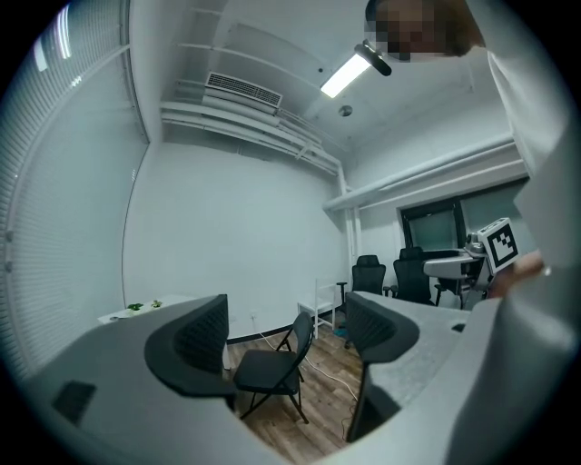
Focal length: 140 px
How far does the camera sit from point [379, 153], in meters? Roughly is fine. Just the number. 1.96
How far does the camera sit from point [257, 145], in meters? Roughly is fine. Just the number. 2.09
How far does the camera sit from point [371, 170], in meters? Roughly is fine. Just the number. 2.08
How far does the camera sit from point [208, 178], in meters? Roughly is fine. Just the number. 1.60
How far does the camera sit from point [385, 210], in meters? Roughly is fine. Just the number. 2.02
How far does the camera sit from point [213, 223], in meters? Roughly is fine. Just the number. 1.56
